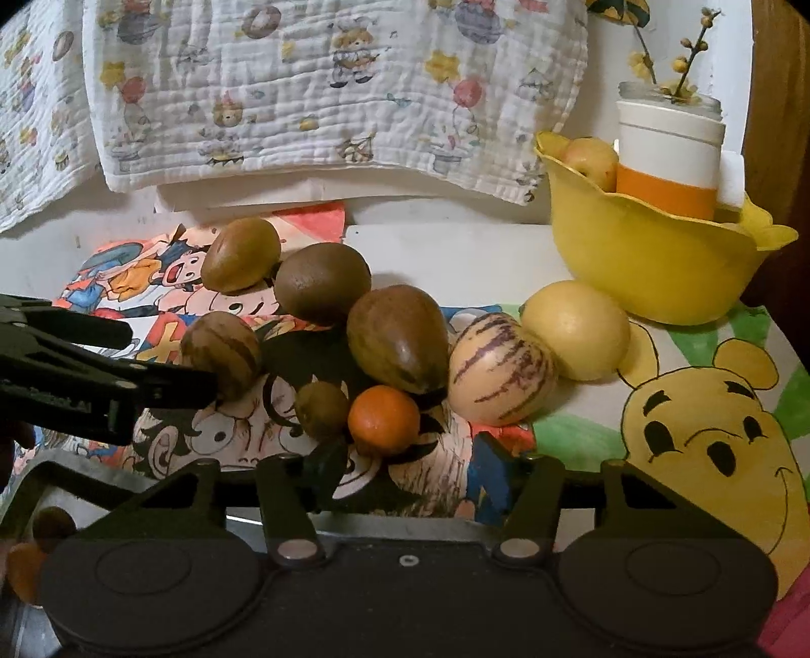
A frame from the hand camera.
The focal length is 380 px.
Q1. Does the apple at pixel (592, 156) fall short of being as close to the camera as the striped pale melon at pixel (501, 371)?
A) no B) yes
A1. B)

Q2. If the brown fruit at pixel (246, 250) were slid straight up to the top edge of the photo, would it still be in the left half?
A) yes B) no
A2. A)

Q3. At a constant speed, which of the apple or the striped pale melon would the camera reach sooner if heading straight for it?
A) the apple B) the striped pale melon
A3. B)

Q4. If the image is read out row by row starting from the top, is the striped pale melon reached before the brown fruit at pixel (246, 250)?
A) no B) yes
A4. A)

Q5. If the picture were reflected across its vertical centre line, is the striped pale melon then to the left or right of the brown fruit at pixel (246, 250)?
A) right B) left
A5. B)

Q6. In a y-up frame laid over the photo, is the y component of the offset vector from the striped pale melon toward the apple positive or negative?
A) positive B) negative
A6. A)

